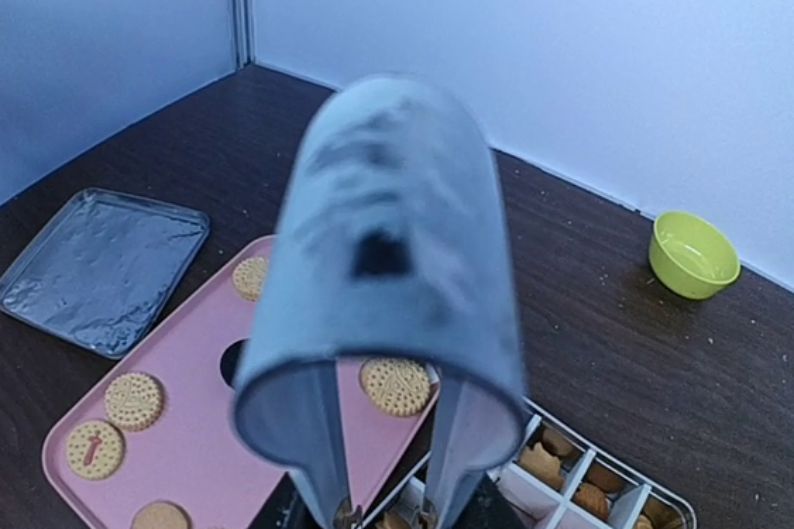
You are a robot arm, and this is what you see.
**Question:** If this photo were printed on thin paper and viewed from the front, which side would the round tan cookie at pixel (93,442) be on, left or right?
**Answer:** Left.

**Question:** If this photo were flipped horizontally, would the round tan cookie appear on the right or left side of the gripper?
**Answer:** Right.

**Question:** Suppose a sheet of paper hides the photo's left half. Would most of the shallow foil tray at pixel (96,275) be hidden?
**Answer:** Yes.

